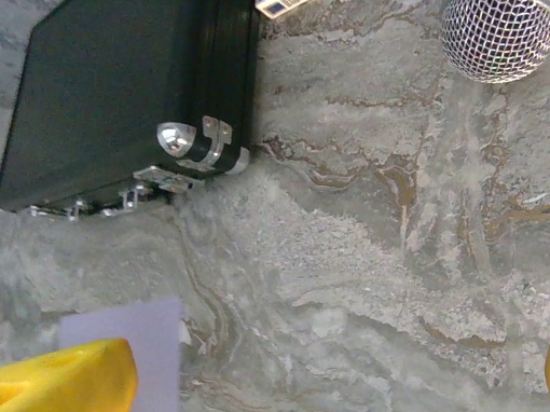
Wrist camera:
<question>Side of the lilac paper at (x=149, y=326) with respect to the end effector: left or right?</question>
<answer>Left, as far as I can tell.</answer>
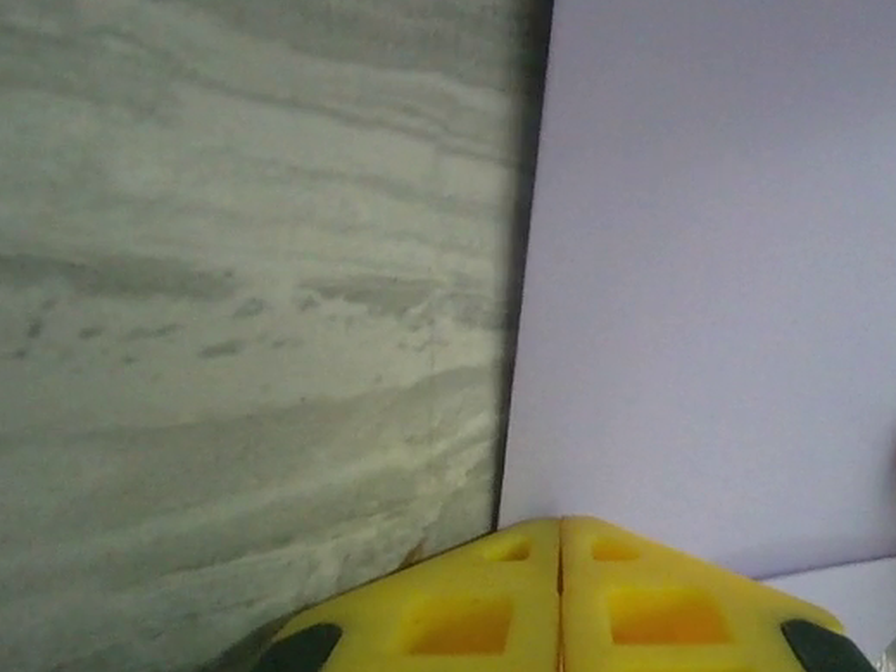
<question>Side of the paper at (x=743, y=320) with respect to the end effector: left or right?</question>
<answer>Right, as far as I can tell.</answer>
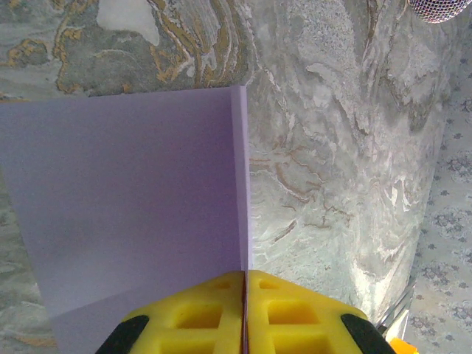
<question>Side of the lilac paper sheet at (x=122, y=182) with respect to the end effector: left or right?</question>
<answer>Left, as far as I can tell.</answer>
